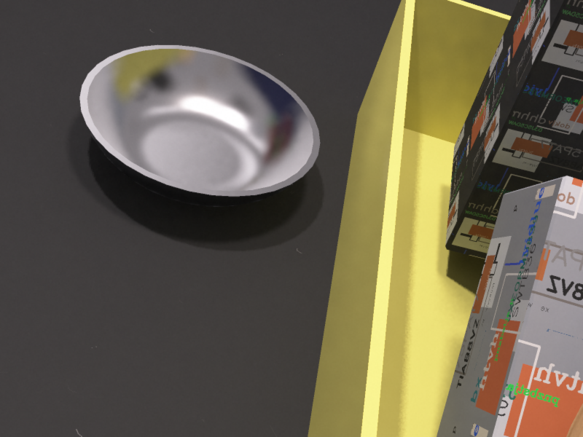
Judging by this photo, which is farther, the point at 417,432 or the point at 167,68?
the point at 167,68

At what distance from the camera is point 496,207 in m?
0.396

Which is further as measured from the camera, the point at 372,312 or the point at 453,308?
the point at 453,308

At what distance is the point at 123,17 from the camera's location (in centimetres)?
51.6

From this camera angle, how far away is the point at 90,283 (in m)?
0.376

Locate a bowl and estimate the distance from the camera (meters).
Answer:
[198,124], 0.459 meters

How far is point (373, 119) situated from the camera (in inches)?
17.16

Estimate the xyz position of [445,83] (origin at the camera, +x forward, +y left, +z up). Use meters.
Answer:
(0.485, -0.074, 0.065)

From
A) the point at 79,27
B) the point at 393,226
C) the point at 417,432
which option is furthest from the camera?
the point at 79,27

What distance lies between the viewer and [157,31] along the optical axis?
51.5 cm

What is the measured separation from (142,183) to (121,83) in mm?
67

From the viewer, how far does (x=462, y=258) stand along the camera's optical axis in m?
0.440

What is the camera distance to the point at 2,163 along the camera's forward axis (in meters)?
0.411

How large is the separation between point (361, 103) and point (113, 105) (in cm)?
13.7

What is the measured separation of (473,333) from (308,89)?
20.7cm

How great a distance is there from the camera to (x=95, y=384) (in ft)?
1.123

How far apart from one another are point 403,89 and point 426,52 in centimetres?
9.3

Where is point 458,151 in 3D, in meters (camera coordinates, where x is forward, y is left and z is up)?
(0.446, -0.073, 0.030)
